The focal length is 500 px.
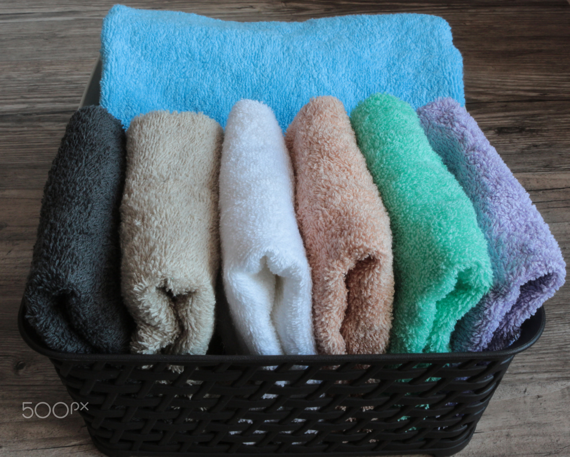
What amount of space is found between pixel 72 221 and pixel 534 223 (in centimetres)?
35

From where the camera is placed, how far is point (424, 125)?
1.61 feet

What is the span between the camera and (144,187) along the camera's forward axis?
15.8 inches

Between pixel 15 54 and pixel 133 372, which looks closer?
pixel 133 372

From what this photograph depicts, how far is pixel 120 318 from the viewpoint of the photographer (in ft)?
1.25

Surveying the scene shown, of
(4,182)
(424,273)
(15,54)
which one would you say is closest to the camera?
(424,273)

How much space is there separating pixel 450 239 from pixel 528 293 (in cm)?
8

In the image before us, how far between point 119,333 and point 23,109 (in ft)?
2.16

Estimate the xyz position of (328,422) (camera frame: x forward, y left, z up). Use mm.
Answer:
(410, -36, -160)

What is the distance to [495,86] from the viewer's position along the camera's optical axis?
90cm

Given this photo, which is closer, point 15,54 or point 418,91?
point 418,91

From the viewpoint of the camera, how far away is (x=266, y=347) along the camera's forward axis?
39cm

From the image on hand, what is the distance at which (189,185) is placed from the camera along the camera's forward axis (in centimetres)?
41

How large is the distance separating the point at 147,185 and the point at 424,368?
0.85 ft

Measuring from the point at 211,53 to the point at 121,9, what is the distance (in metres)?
0.12

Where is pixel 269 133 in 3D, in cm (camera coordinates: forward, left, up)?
(46, 1, 9)

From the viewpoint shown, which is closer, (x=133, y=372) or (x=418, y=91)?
(x=133, y=372)

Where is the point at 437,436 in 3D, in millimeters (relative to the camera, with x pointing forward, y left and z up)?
(439, -135, -184)

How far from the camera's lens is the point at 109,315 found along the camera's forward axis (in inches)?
14.5

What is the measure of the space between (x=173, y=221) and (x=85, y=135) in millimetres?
123

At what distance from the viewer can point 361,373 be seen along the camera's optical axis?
14.4 inches

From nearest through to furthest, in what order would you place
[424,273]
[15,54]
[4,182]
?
1. [424,273]
2. [4,182]
3. [15,54]

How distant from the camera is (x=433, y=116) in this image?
19.1 inches
